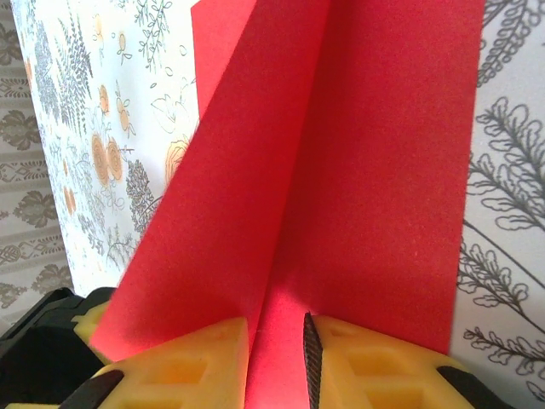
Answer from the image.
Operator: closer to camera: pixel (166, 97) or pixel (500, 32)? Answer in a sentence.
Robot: Pixel (500, 32) is closest.
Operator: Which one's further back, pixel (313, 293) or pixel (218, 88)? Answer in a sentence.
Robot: Pixel (313, 293) is the farther one.
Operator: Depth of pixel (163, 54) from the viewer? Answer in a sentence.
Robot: I'd say 0.139 m.
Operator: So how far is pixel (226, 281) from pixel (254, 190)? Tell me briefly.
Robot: approx 0.025 m
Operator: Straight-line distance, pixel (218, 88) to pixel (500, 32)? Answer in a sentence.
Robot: I get 0.053 m.
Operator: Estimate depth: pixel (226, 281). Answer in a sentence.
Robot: Its depth is about 0.087 m.
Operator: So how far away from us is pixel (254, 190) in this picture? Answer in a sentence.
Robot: It's roughly 0.084 m from the lens.
